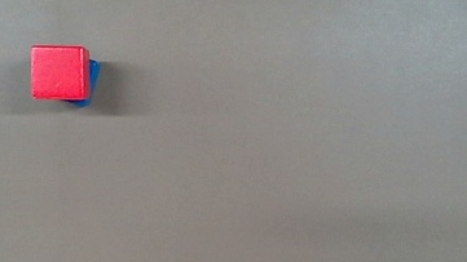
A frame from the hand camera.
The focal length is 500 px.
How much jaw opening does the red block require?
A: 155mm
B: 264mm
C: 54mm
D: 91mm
C
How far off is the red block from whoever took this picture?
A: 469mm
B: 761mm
A
